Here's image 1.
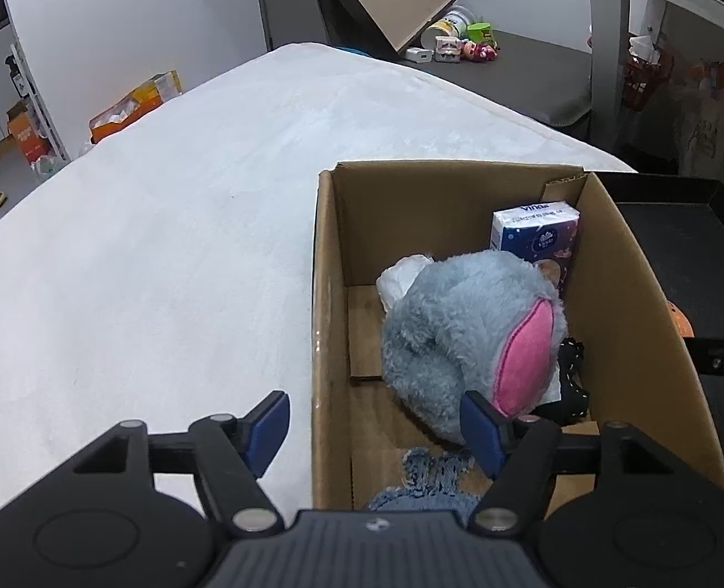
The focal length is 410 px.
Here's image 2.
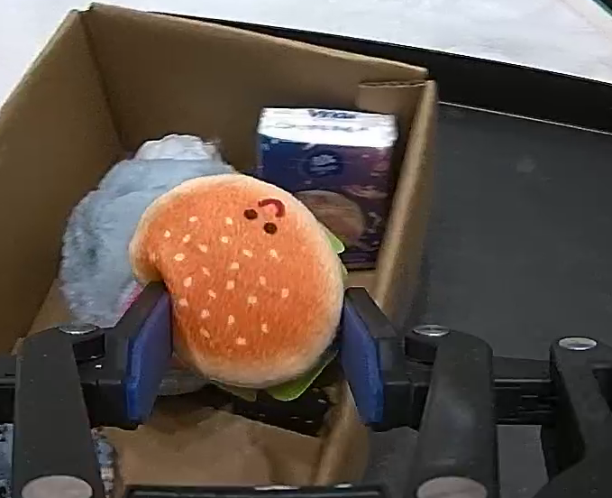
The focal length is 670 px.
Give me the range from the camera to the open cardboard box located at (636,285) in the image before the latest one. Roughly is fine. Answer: 17 cm
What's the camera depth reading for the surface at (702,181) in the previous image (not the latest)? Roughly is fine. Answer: 30 cm
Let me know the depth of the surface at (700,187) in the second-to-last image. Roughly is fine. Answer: 31 cm
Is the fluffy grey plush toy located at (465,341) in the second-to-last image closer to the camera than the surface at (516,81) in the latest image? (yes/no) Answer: yes
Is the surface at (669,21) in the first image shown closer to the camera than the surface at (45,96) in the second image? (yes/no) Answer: no
